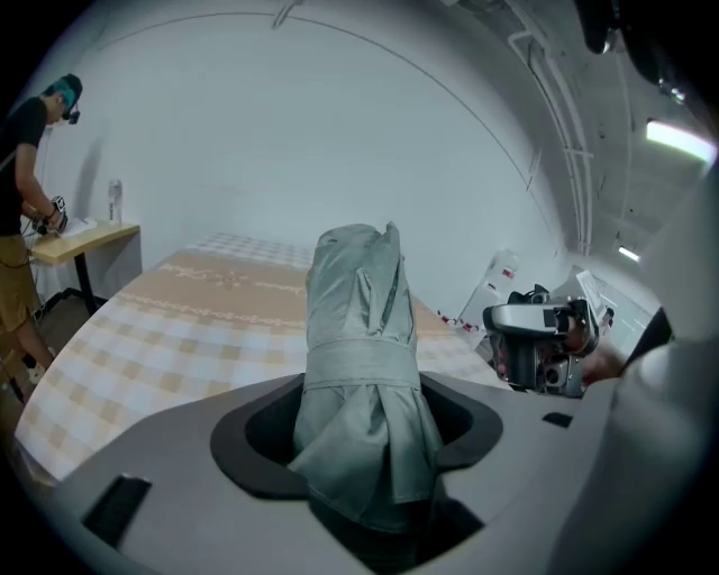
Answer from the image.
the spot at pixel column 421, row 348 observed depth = 41.8 centimetres
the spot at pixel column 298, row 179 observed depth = 77.8 centimetres
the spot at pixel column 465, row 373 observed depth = 37.0 centimetres
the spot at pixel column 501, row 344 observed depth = 15.1 centimetres
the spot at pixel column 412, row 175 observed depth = 93.9 centimetres
